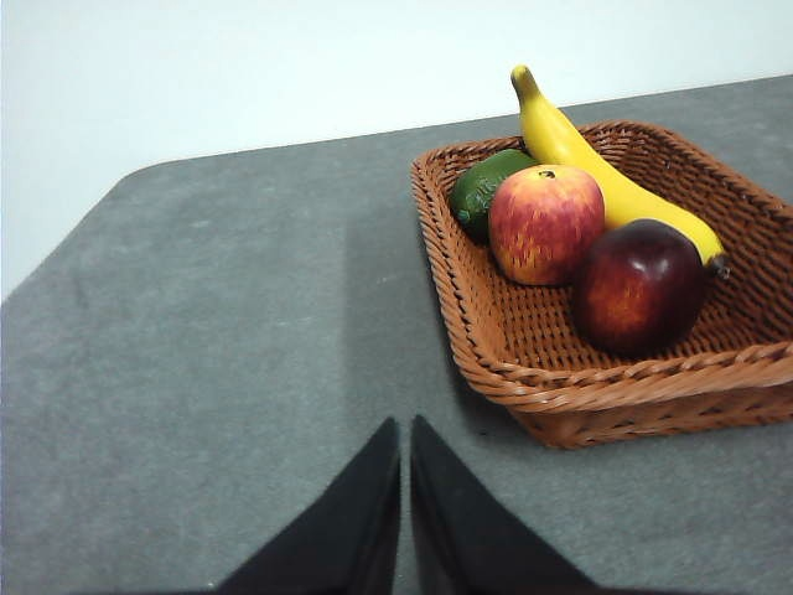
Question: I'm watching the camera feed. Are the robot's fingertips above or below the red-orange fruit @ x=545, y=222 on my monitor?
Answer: In the photo, the robot's fingertips are below the red-orange fruit @ x=545, y=222.

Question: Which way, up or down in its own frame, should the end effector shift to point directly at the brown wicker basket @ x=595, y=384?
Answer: You'd move down.

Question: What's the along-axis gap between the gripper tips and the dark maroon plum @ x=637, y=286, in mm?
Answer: 142 mm along the approach axis.

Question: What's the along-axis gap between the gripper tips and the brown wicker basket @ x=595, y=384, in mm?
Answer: 79 mm along the approach axis.

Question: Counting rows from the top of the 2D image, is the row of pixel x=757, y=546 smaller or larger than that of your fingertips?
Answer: The row number is larger for pixel x=757, y=546.

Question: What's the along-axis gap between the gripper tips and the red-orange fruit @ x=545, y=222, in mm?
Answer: 209 mm along the approach axis.

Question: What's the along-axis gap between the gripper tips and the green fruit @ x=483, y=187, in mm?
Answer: 281 mm along the approach axis.

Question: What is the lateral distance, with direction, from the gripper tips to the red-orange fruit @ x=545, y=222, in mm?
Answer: About 78 mm right.

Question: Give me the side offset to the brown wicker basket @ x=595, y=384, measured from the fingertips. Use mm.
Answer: 69 mm right.

